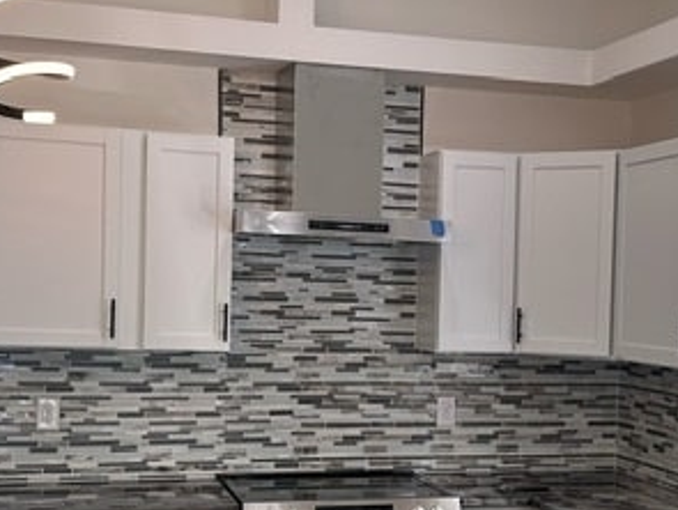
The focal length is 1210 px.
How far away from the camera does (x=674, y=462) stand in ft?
14.9

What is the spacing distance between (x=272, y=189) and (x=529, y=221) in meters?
0.98

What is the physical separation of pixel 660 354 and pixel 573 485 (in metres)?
0.82

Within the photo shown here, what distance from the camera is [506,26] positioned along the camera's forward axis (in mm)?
4863

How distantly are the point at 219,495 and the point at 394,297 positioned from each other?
1.08 m

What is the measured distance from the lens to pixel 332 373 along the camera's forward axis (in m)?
4.75

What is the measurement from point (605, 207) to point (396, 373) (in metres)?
1.07

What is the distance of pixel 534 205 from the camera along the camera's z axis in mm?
4537

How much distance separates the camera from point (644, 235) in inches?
164

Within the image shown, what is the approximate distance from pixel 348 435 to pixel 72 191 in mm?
1417

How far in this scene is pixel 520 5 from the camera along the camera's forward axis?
488 cm

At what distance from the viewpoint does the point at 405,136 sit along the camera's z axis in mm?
4816

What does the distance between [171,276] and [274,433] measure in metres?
0.80

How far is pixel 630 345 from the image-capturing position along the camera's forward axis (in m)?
4.24

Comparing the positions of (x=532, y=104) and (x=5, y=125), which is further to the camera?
(x=532, y=104)

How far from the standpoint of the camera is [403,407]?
4.82 m

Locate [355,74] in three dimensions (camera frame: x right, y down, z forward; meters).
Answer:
(0.06, -0.65, 4.45)

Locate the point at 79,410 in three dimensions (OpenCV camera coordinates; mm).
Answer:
(-952, 574, 4505)

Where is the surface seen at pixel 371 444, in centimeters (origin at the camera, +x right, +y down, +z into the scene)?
(13, 75, 478)
